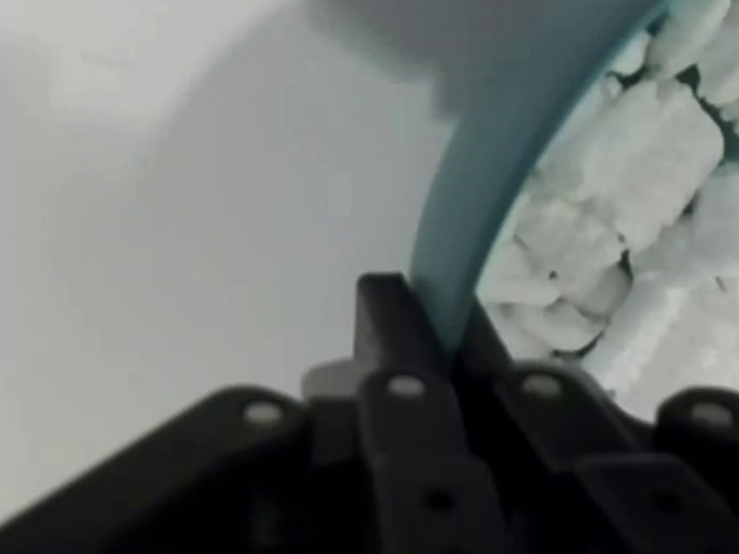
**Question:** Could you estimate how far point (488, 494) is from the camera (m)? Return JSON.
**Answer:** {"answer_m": 0.102}

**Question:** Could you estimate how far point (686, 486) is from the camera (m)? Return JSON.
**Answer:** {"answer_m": 0.106}

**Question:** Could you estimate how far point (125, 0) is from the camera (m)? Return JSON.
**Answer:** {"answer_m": 0.221}

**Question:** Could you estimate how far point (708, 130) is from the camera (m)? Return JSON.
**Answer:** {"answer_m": 0.232}

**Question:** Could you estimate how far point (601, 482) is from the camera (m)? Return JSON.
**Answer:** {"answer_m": 0.106}

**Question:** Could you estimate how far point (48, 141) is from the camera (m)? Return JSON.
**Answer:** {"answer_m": 0.229}

